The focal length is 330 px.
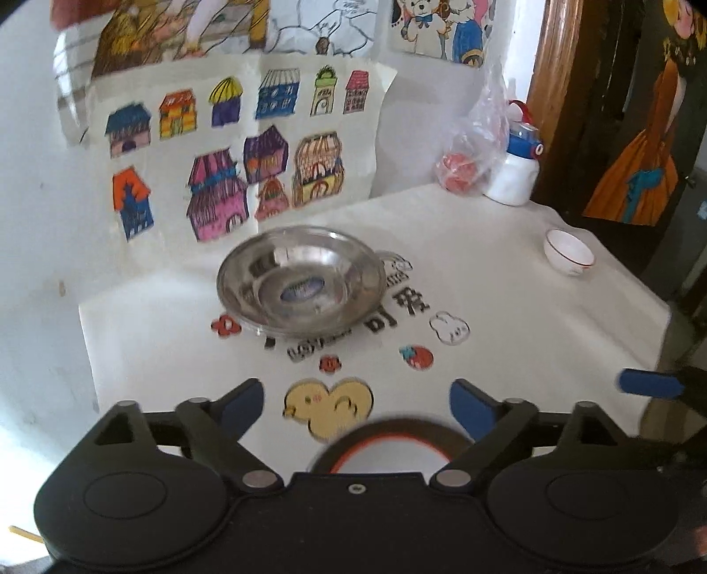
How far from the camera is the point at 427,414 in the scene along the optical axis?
0.252 meters

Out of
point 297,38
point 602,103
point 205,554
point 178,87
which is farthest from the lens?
point 602,103

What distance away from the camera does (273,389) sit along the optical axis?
25.6 centimetres

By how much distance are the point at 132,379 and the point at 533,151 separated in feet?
2.116

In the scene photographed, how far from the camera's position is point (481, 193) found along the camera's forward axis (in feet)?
1.813

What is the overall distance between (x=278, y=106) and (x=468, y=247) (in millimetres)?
304

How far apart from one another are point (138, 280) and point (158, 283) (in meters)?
0.031

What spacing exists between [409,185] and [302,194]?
0.721 ft

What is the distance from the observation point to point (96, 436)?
0.064m

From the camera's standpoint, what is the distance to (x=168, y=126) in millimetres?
253

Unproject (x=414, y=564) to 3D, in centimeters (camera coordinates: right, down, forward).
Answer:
(0.9, 3.9, 3.8)

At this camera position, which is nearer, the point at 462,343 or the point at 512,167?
the point at 462,343

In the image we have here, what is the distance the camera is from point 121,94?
0.198 metres

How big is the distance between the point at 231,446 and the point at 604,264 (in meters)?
0.601

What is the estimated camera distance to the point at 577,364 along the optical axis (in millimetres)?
298

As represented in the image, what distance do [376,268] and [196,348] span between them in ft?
0.624

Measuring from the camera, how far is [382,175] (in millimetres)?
495

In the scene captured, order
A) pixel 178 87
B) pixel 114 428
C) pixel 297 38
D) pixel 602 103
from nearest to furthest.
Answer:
pixel 114 428
pixel 178 87
pixel 297 38
pixel 602 103

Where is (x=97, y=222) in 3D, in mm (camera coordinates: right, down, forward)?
(-269, -86, 257)

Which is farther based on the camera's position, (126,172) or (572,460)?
(126,172)

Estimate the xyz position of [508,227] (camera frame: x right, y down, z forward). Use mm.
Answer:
(247, -126, 488)

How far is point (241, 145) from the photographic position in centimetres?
32.1

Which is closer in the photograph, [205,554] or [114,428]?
[205,554]
